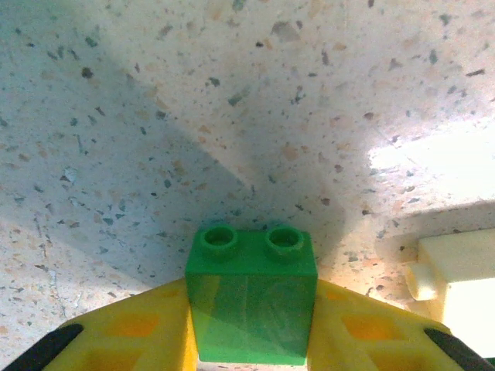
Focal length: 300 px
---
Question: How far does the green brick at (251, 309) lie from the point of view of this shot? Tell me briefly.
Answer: Estimated at 77 millimeters.

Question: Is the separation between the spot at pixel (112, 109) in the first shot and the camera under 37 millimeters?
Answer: No

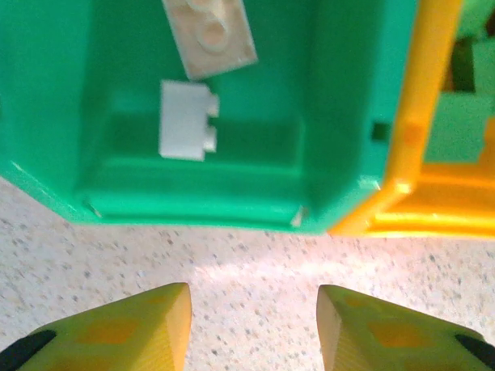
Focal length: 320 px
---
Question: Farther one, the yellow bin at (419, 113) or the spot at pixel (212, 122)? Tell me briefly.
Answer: the spot at pixel (212, 122)

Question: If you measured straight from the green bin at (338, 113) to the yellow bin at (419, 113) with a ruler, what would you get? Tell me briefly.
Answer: About 31 millimeters, straight-line.

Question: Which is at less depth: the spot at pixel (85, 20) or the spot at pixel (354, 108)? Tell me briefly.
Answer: The spot at pixel (354, 108), I think.

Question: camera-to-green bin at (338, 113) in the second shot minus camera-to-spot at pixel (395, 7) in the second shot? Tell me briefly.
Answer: By about 33 millimeters.

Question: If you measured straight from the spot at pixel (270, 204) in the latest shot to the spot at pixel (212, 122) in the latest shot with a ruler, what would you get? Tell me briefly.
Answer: Roughly 57 millimeters in a straight line.

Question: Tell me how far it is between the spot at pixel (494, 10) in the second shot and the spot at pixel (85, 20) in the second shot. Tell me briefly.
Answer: They're about 184 millimeters apart.

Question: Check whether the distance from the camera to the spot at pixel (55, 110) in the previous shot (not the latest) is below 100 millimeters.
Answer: Yes

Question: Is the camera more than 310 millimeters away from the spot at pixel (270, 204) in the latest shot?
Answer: No

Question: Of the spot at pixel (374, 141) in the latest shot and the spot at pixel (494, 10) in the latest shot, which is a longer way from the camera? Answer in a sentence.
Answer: The more distant is the spot at pixel (494, 10) in the latest shot.

